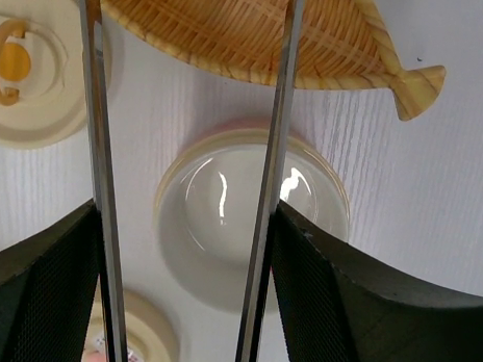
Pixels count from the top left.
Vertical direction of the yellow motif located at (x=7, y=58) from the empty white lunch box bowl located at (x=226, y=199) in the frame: up
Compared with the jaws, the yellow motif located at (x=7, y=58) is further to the left in the image.
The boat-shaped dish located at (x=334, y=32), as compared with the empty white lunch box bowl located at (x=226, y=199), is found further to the right in the image.
